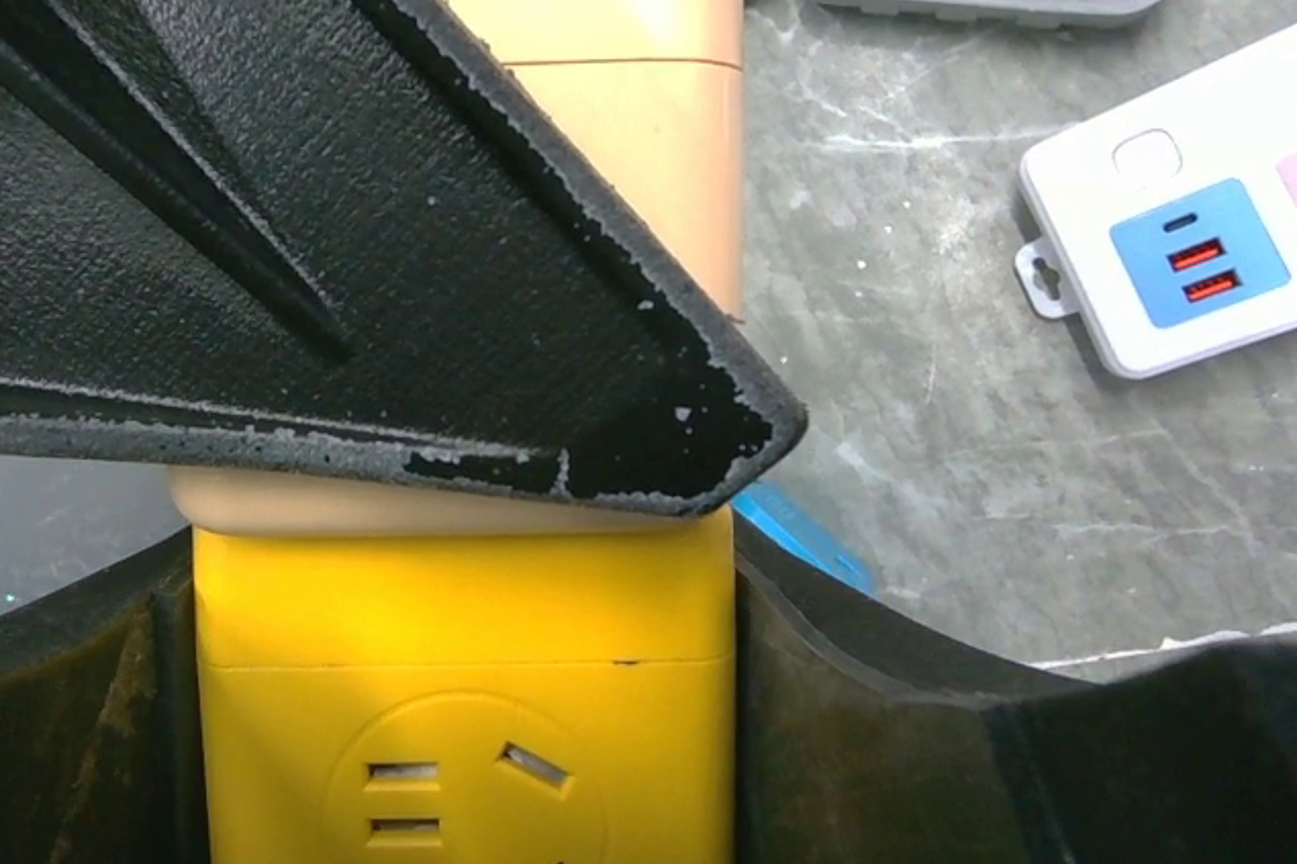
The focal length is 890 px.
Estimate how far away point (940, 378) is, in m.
0.312
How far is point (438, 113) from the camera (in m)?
0.063
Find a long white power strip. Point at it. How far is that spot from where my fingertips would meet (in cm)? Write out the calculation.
Where the fingertips would meet: pixel (486, 493), depth: about 14.9 cm
Long white power strip: pixel (1199, 193), depth: about 25.2 cm
Ahead = object depth - fingertip depth = 25.2 - 14.9 = 10.3 cm
Right of the fingertips: about 20.1 cm
Down from the fingertips: about -7.3 cm
Total distance = sqrt(ahead^2 + right^2 + down^2) = sqrt(10.3^2 + 20.1^2 + (-7.3)^2) = 23.7 cm
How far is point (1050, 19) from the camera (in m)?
0.289
